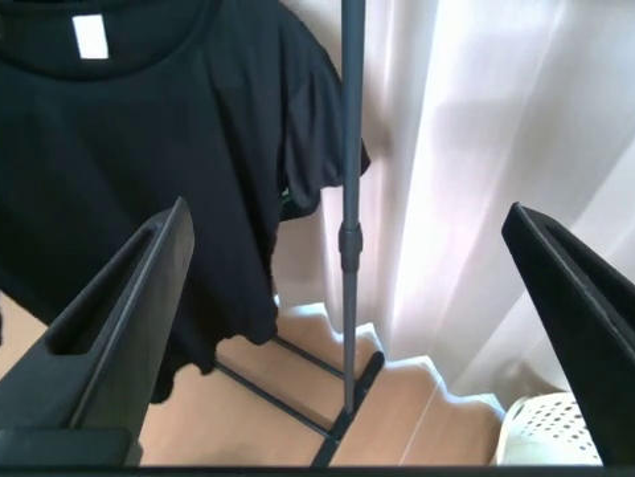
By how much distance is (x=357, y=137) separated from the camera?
0.427 meters

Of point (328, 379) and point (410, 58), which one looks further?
point (328, 379)

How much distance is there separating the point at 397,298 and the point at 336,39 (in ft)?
1.859

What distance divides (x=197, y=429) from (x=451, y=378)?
0.716 metres

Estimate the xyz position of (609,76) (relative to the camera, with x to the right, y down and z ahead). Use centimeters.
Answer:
(30.8, -17.1, 44.4)

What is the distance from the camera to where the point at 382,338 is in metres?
1.205

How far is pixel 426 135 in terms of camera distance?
0.594 metres

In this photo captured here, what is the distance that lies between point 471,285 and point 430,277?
0.083 m

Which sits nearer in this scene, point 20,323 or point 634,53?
point 634,53

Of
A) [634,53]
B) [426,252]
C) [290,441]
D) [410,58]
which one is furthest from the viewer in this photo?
[290,441]

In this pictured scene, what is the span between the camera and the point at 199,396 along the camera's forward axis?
125.1 centimetres

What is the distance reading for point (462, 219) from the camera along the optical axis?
2.455 feet

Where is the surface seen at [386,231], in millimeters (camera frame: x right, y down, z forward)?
(142, -15, 872)

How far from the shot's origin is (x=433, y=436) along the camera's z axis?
114.7 centimetres

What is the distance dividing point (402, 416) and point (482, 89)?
3.078 feet

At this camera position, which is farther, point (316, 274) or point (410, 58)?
point (316, 274)

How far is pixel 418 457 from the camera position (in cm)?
111.6

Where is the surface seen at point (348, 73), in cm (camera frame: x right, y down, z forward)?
(2.7, -14.4, 37.3)

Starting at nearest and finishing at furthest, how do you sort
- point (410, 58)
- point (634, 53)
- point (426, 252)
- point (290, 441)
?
point (634, 53) → point (410, 58) → point (426, 252) → point (290, 441)

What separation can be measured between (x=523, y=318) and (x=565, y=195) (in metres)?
0.302

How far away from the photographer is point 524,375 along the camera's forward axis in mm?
985

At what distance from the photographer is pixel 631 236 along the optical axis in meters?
0.557

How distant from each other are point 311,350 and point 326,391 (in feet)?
0.444
